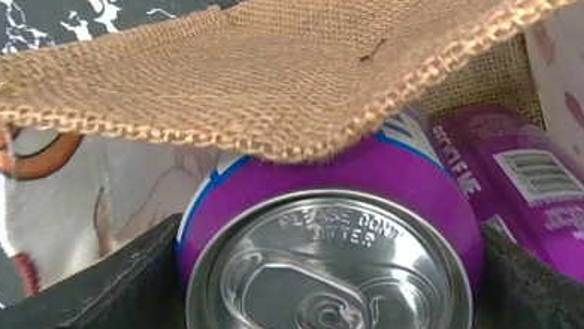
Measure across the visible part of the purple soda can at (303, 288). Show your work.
True size ≈ 6.0 cm
Edges: (186, 318), (481, 245)
Apparent size = √((481 − 186)² + (318 − 245)²) = 304 px
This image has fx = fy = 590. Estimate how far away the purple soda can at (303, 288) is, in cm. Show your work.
Distance from the camera = focal length × true size ÷ apparent size = 590 × 6.0 ÷ 304 = 11.6 cm
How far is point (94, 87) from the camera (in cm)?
10.4
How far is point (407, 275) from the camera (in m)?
0.109
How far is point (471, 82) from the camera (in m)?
0.238
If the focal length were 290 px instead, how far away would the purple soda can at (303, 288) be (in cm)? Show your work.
Distance from the camera = focal length × true size ÷ apparent size = 290 × 6.0 ÷ 304 = 5.7 cm
